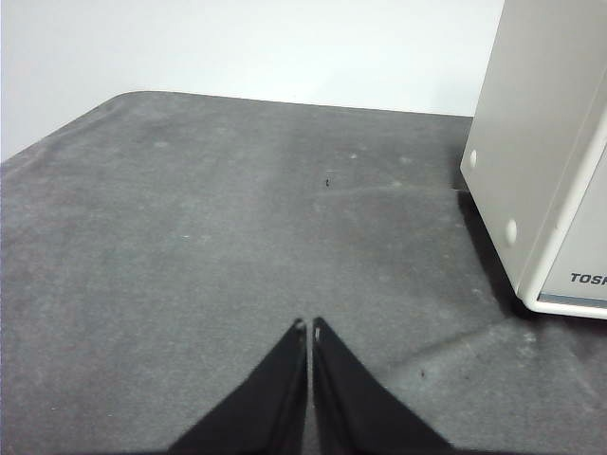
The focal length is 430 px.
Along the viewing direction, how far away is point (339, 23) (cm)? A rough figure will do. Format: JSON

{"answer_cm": 63}

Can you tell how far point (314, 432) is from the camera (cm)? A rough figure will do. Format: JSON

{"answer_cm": 22}

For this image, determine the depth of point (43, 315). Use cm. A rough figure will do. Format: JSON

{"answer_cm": 28}

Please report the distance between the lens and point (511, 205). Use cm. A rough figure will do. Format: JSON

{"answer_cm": 30}

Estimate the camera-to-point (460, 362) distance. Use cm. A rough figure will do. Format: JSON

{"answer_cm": 27}

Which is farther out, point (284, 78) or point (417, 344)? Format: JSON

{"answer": "point (284, 78)"}

